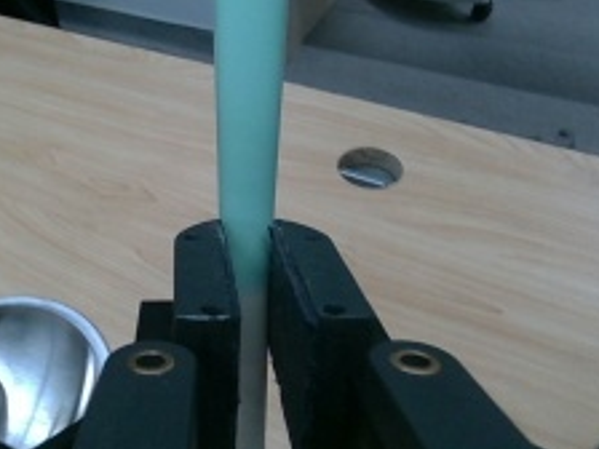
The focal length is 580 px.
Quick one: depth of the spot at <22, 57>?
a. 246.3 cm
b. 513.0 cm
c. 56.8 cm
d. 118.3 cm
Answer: c.
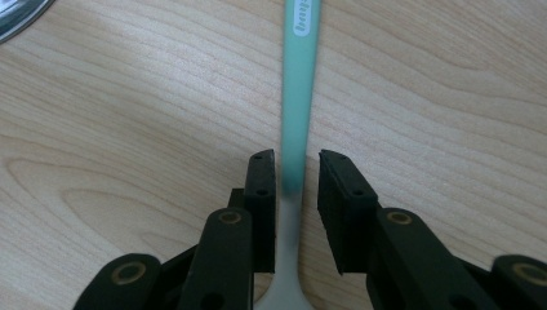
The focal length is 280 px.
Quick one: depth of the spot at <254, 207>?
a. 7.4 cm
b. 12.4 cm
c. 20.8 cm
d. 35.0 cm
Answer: a.
